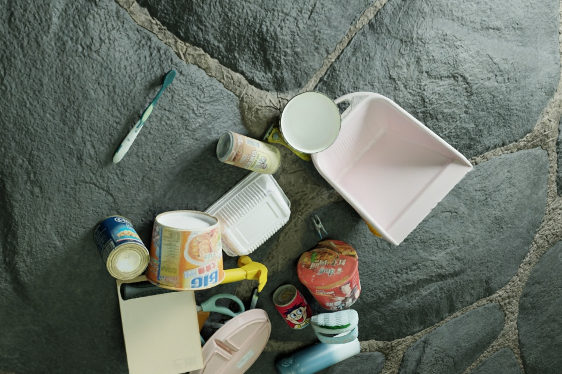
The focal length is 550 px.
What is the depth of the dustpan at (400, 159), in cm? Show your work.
Edges: (334, 101), (440, 201)
Physical size ~ 28.5 cm
Size in pixels = sqrt((440 - 334)**2 + (201 - 101)**2) = 146 px
Distance from the camera = focal length * physical size / size in pixels = 550 * 28.5 / 146 = 107.4 cm
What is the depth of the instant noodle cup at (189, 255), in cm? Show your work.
Edges: (185, 210), (185, 290)
Physical size ~ 15.0 cm
Size in pixels = 290 - 210 = 80 px
Distance from the camera = focal length * physical size / size in pixels = 550 * 15.0 / 80 = 103.1 cm
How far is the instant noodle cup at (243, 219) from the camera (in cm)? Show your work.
Edges: (222, 246), (286, 195)
Physical size ~ 16.6 cm
Size in pixels = sqrt((286 - 222)**2 + (246 - 195)**2) = 82 px
Distance from the camera = focal length * physical size / size in pixels = 550 * 16.6 / 82 = 111.3 cm
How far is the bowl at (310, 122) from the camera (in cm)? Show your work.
Edges: (310, 91), (310, 154)
Physical size ~ 12.0 cm
Size in pixels = 154 - 91 = 63 px
Distance from the camera = focal length * physical size / size in pixels = 550 * 12.0 / 63 = 104.8 cm
